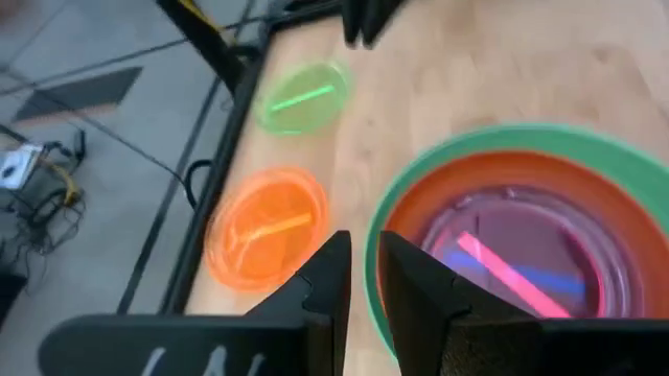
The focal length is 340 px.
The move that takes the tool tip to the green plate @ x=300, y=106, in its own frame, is 3in left, 0in up and 17in forward.
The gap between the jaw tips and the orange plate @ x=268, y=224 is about 12in.
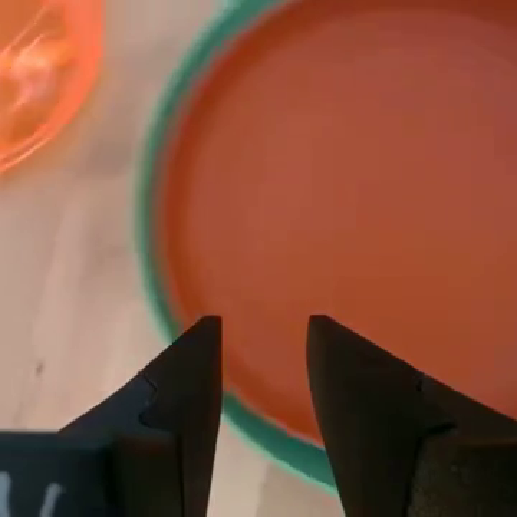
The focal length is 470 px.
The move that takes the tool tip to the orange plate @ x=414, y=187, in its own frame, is 3in right, 1in up and 4in forward.
